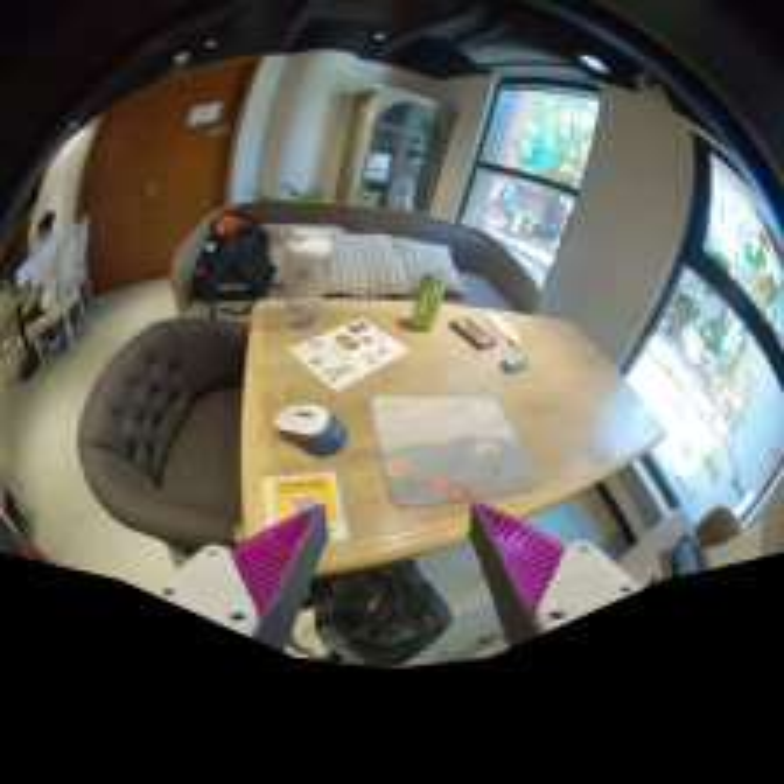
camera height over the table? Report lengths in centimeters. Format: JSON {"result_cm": 37.9}
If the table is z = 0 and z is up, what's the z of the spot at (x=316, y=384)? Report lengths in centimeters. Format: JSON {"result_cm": 0.0}
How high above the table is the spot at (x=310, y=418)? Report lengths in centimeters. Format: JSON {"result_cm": 3.5}
